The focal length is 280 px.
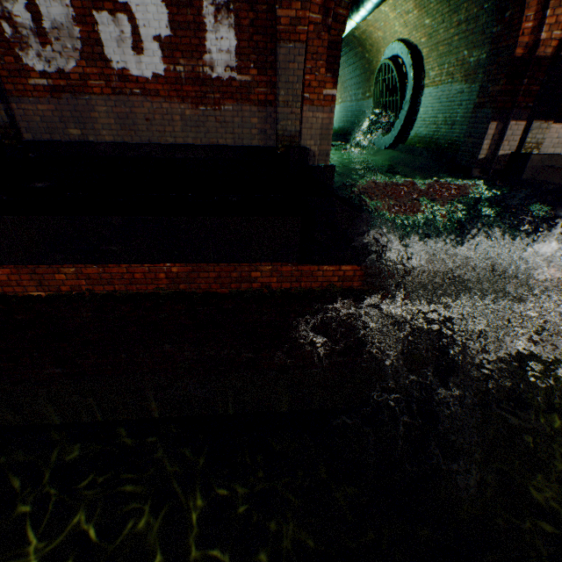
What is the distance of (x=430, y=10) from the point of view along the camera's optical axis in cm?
768

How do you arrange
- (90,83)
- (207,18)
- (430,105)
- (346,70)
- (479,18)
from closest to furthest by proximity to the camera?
(207,18)
(90,83)
(479,18)
(430,105)
(346,70)

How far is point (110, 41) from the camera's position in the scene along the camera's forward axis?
4539mm

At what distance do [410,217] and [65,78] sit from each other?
639 cm

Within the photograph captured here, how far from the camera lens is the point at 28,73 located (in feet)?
15.3

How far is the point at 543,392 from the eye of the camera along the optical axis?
6480 mm

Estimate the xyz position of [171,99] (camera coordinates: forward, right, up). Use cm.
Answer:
(499, -194, 322)

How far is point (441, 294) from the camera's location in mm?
5062

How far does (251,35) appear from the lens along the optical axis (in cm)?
464

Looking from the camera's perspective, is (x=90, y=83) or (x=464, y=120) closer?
(x=90, y=83)

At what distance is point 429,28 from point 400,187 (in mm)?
5242

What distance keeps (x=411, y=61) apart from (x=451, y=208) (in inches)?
265

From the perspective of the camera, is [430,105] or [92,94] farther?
[430,105]

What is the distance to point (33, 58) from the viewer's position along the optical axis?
180 inches

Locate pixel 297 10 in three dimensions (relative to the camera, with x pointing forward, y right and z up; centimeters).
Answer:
(436, 25, 419)

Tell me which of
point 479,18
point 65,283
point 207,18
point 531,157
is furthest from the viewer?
point 479,18

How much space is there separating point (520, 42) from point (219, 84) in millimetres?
5405

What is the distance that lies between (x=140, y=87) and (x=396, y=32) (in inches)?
371

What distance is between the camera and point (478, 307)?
423 centimetres

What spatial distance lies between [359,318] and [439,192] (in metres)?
3.45

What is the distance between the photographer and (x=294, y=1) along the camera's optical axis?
430cm

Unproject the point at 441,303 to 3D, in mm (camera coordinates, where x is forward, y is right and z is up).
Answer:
(5164, 2945, -412)
